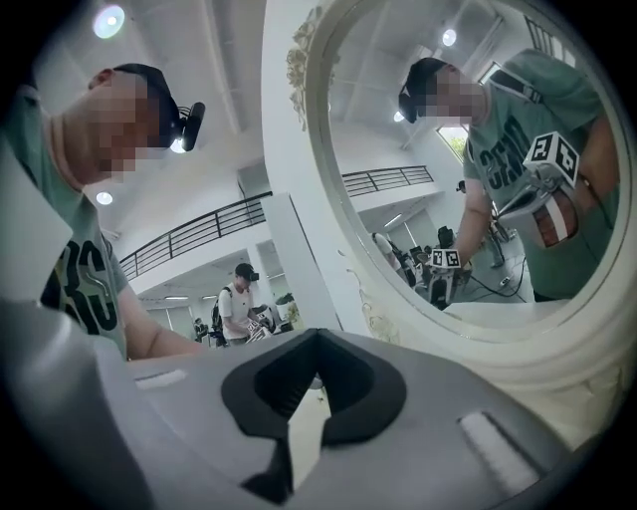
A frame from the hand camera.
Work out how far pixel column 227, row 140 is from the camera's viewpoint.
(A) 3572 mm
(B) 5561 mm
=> A
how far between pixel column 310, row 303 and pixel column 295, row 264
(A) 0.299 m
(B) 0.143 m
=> A
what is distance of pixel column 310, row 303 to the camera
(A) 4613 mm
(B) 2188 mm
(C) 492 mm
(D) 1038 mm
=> D
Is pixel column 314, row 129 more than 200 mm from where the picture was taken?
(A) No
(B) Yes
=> B
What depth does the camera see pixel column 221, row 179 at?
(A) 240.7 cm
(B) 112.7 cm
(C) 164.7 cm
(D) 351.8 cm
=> D
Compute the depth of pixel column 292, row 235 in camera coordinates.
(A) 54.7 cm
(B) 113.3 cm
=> B
